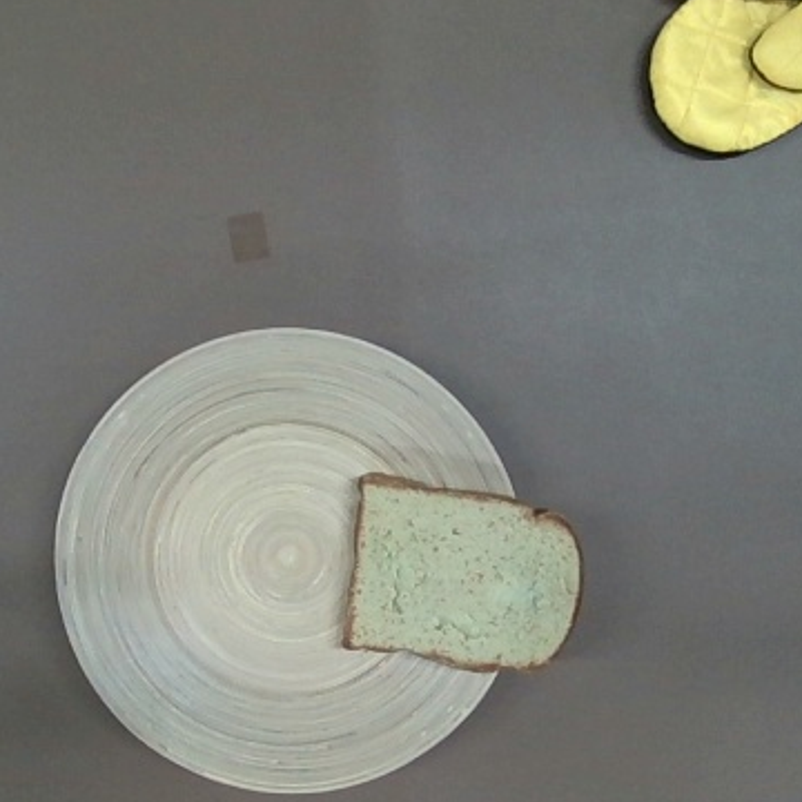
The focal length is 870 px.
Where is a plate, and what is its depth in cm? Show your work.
Pixel: (217, 569)
Endpoints: (256, 791), (300, 328)
Apparent size = sqrt((300 - 256)^2 + (791 - 328)^2) = 465 px
True size ≈ 30.9 cm
Distance = focal length * true size / apparent size = 870 * 30.9 / 465 = 57.8 cm
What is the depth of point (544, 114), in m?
0.545
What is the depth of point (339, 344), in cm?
54.7
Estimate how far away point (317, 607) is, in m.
0.585
